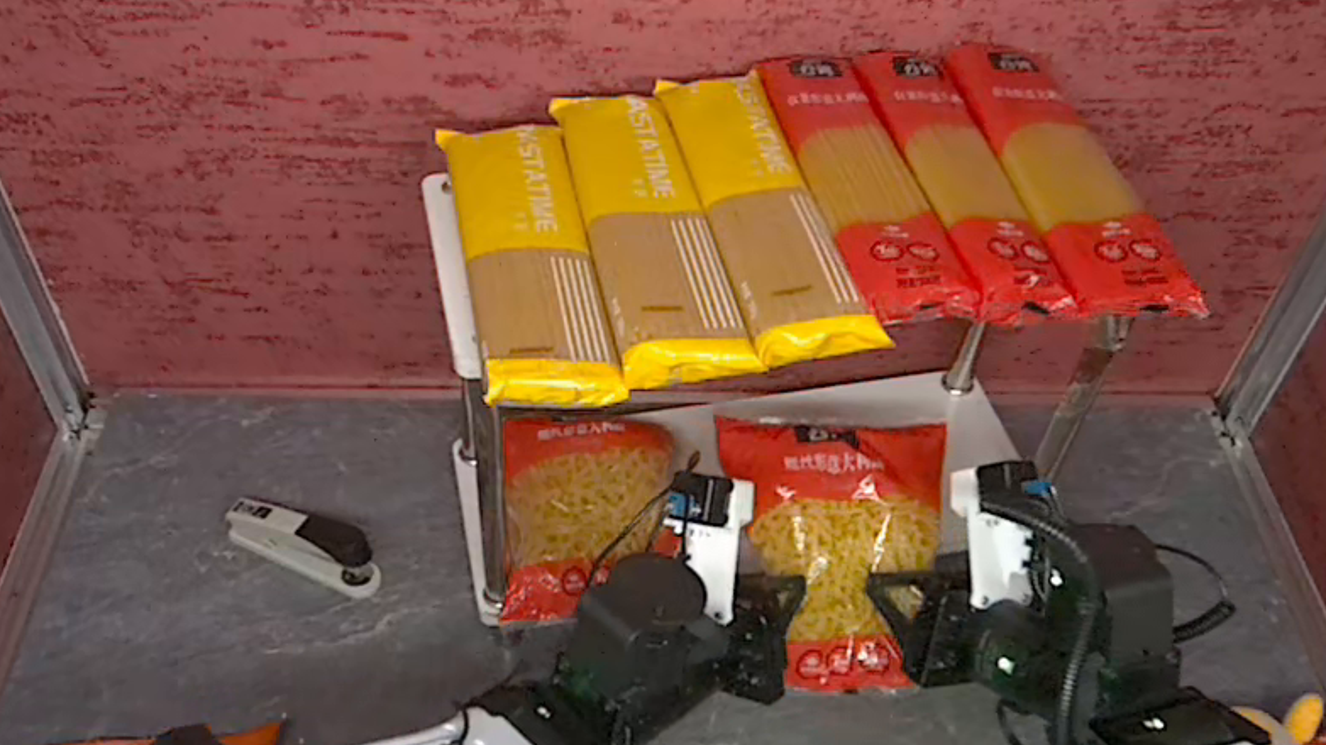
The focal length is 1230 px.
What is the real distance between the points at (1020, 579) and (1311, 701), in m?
0.344
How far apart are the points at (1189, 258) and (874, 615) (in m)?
0.542
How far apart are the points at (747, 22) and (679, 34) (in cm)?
5.3
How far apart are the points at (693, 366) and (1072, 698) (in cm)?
28.9
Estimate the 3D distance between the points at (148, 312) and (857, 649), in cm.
76.4
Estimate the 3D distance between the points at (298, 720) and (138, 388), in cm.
45.0
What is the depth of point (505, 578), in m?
0.969
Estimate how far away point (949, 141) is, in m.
0.878
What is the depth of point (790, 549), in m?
0.854
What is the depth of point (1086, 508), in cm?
116.0
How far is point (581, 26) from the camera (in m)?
0.950
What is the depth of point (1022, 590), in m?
0.771
